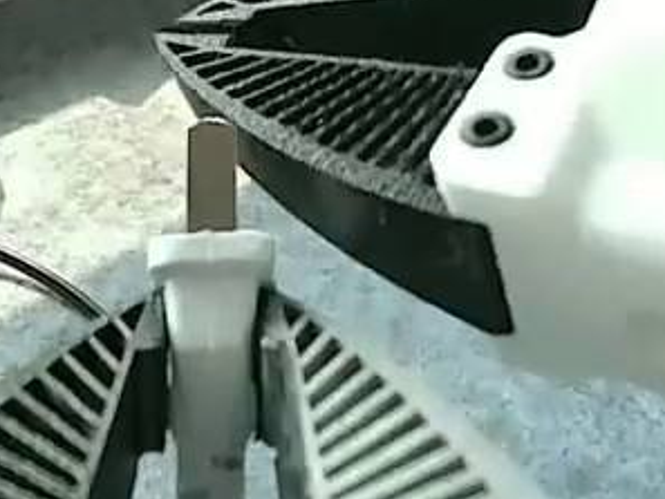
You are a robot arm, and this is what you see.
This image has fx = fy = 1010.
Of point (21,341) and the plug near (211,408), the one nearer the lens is the plug near (211,408).
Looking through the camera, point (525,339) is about 4.6 inches away.
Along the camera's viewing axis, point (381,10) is 5.5 inches out.
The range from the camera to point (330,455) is 3.9 inches.
